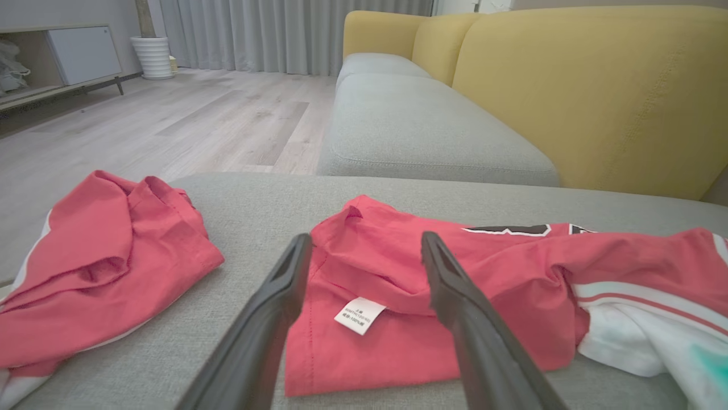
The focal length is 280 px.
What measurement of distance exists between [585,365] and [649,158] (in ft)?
1.940

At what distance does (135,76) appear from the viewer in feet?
8.790

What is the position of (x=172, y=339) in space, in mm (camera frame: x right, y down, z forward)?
(-140, 90, 198)

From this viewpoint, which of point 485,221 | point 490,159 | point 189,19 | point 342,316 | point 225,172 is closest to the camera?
point 342,316

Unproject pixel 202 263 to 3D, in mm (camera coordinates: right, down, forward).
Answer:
(-137, 40, 234)

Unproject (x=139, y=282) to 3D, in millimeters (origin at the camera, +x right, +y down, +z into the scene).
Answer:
(-177, 52, 213)

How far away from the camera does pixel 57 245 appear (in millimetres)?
229

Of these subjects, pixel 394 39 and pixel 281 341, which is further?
pixel 394 39

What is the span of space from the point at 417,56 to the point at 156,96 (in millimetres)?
2137

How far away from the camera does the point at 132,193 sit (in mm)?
277

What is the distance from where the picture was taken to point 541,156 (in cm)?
66.8

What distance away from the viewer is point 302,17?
313.7 centimetres

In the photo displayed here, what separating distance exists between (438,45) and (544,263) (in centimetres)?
189.9

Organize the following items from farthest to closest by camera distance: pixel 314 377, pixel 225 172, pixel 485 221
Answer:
pixel 225 172
pixel 485 221
pixel 314 377

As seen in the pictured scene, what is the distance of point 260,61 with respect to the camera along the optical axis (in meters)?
3.383

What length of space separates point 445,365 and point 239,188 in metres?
0.339

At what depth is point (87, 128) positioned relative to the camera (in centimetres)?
152.0

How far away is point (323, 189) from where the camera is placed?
0.398 m

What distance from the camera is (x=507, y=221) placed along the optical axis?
342 millimetres

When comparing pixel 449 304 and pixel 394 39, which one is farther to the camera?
pixel 394 39

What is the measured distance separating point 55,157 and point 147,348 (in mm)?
1677

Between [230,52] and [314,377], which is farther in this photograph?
[230,52]

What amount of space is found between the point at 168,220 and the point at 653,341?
1.325 ft
